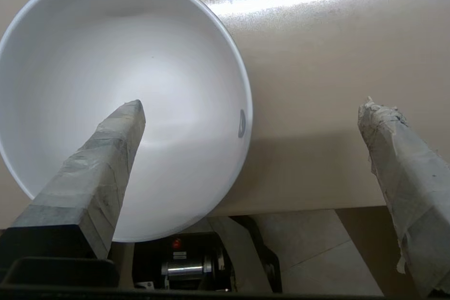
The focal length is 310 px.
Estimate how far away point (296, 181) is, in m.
0.192
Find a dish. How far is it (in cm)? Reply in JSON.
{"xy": [113, 65], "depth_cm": 16.6}
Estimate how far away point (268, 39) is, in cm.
18.0
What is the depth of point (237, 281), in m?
0.956
